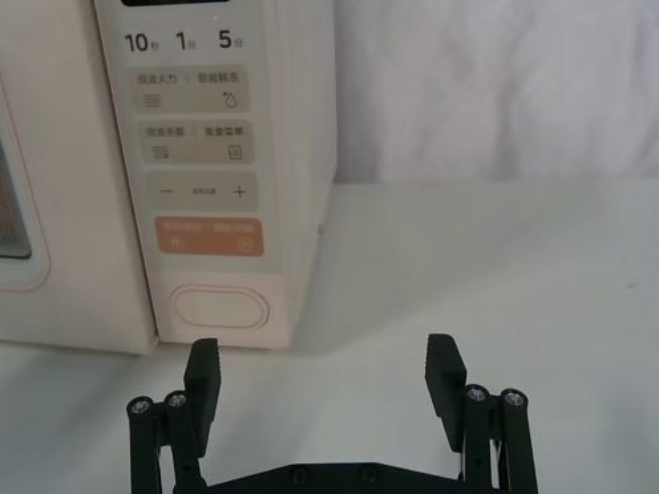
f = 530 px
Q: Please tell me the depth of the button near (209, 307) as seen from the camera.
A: 29.4 cm
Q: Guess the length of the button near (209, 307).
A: 5.4 cm
